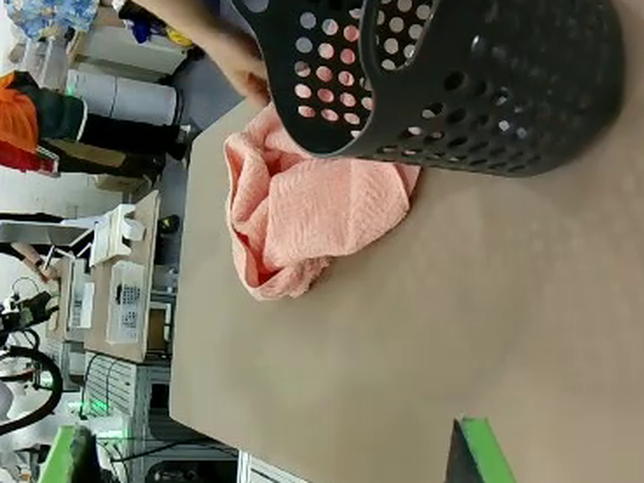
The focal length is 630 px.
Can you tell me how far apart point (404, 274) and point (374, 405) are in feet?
0.47

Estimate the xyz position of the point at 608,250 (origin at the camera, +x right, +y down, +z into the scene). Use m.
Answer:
(0.216, 0.005, 0.443)

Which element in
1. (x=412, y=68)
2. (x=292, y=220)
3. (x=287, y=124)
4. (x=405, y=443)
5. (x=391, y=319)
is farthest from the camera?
(x=292, y=220)

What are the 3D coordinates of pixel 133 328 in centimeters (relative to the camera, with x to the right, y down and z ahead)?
(-67.5, 31.4, 218.2)

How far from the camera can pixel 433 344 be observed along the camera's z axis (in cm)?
59.8

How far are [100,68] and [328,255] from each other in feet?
13.19

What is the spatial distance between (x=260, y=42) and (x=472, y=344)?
32.1 cm

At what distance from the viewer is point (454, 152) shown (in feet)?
1.38

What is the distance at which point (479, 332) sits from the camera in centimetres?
54.8

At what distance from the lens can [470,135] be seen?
1.313 feet

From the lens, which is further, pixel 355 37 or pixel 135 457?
pixel 135 457

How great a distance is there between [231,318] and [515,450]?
62.7cm

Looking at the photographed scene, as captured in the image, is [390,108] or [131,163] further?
[131,163]

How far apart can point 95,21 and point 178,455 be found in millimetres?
2985

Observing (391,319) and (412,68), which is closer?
(412,68)

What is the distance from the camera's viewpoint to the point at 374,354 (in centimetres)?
67.5

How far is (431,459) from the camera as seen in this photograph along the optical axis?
0.57 metres

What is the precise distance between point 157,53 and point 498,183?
4144 mm

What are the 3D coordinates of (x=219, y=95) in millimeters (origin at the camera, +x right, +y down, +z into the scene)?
(-614, -896, 3732)

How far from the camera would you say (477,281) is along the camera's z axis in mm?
560

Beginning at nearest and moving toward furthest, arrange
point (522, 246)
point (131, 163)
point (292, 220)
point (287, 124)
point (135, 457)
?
point (287, 124)
point (522, 246)
point (292, 220)
point (135, 457)
point (131, 163)

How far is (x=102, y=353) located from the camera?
7.754 ft

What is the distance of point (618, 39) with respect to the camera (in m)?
0.43
